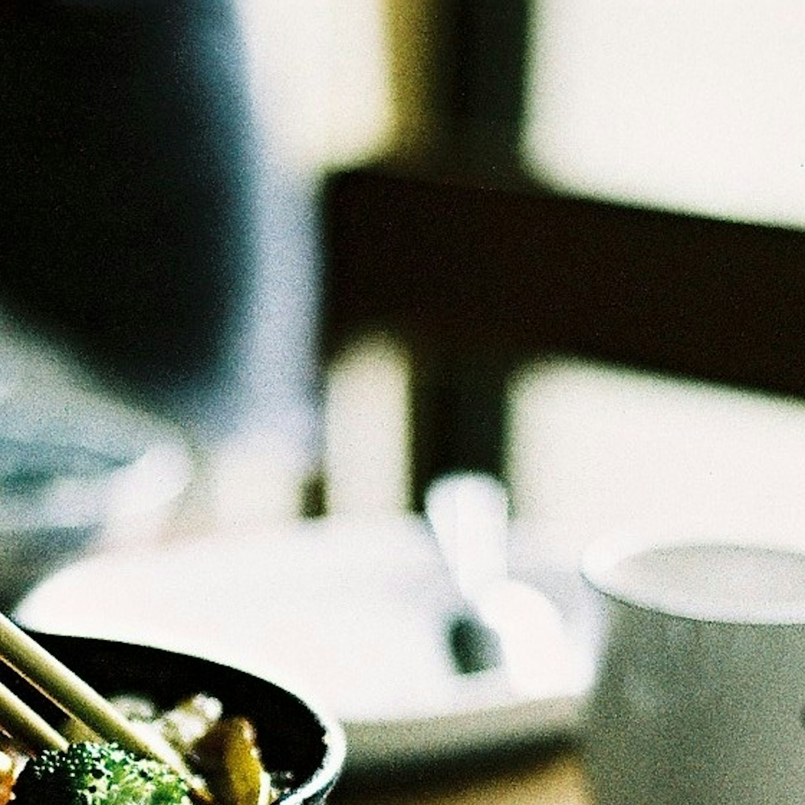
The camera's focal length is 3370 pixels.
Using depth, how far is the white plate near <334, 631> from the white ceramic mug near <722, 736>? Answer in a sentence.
The actual distance between the white plate near <334, 631> and the white ceramic mug near <722, 736> is close to 10.6 in.
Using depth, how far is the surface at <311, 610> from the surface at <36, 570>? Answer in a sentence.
The actual distance between the surface at <311, 610> and the surface at <36, 570> is close to 3.6 in.
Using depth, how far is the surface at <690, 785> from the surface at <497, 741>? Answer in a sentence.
The actual distance between the surface at <690, 785> and the surface at <497, 741> is close to 5.7 in.
